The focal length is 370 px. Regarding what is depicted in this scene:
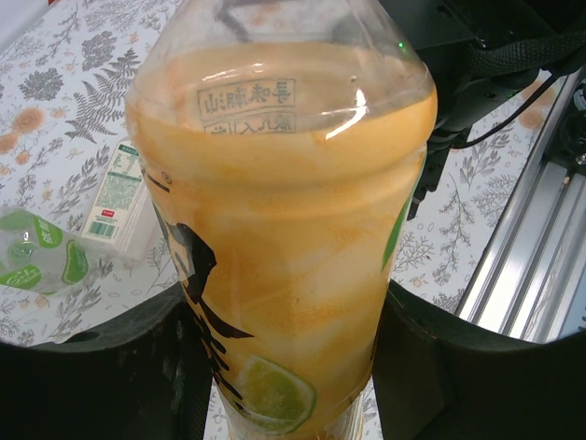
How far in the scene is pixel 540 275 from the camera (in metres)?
0.377

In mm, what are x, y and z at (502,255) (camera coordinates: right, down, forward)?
(221, 37, 386)

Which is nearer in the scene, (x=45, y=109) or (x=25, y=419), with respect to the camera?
(x=25, y=419)

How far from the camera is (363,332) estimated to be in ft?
0.326

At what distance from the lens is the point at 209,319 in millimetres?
92

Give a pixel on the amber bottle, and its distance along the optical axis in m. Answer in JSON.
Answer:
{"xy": [282, 240], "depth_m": 0.073}

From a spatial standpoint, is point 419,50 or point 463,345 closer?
point 463,345

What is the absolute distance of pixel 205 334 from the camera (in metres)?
0.101

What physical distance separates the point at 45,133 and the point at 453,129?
49.5 cm

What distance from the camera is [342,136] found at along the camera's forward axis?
2.54 inches

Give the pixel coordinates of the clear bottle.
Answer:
(39, 251)

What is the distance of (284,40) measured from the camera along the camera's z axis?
7.2 centimetres

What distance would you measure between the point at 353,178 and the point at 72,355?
0.054m

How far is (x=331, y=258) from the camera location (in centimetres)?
7.7

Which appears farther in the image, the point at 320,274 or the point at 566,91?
the point at 566,91

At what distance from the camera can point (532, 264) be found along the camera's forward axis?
38.1cm

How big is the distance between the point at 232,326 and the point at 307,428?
0.165ft

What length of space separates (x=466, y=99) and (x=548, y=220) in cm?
27.7

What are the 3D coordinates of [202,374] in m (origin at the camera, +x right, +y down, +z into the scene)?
(-0.028, 0.048, 0.113)
